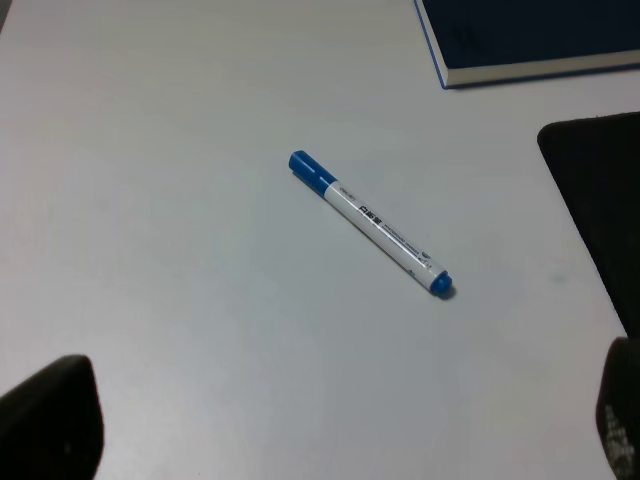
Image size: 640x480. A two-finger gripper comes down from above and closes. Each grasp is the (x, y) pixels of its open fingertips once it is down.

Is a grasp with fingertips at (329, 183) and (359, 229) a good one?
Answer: No

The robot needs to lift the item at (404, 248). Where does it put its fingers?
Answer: [[345, 239], [385, 207]]

